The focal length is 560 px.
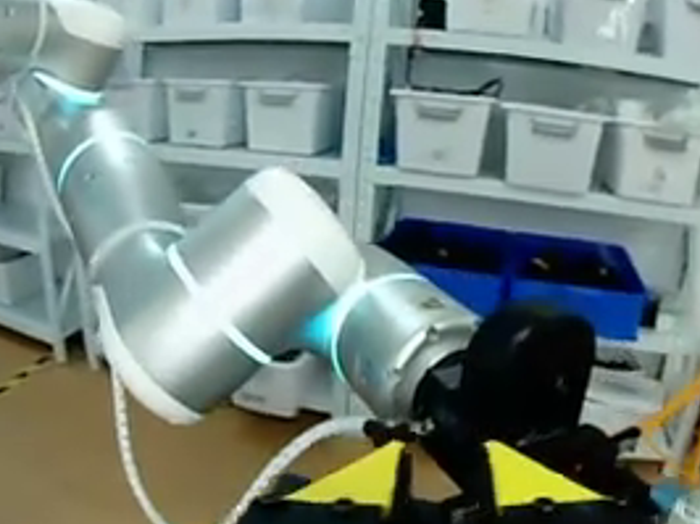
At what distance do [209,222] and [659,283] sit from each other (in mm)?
2090

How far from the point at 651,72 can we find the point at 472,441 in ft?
4.77

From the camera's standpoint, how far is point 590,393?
1.67 meters

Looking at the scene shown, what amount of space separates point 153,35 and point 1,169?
1.59m

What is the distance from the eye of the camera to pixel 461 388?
0.912 feet

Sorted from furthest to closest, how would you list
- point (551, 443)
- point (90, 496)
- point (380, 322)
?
point (90, 496), point (380, 322), point (551, 443)

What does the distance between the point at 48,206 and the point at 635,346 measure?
2308mm

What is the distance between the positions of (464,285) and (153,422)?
4.100 ft

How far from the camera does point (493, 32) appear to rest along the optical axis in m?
1.44

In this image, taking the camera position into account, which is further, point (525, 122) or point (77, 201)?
point (525, 122)

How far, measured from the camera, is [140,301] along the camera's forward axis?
0.33 meters

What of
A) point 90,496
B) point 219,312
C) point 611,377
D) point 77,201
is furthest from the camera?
point 611,377

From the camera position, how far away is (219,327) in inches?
12.72

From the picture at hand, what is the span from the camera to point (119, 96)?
1.91 metres

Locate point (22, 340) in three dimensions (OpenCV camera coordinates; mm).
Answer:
(-1659, 392, 2415)

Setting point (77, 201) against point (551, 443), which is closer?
point (551, 443)

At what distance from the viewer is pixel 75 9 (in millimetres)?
468

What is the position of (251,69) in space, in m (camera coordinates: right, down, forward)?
(-0.420, -0.768, 2.143)

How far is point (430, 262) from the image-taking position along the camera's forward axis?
1.91 m

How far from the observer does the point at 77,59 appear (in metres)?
0.48

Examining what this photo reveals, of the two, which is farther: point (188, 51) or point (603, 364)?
point (188, 51)

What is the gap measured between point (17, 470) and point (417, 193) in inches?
72.22

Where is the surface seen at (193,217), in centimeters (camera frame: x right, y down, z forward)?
(-54.7, -15.1, 187.5)
